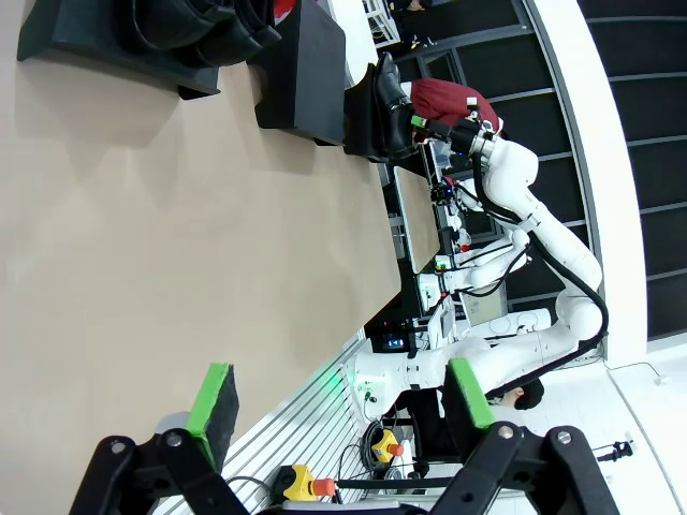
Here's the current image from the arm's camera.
Is distance camera to the table at pixel <162, 268> smaller than 60 cm?
Answer:
Yes.
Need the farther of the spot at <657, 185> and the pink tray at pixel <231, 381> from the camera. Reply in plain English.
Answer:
I can't tell, because I don't see any pink tray.
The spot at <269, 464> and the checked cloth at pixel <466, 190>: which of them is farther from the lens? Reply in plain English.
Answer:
I don't see any checked cloth in this image.
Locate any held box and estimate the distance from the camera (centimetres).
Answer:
This photo doesn't show any held box.
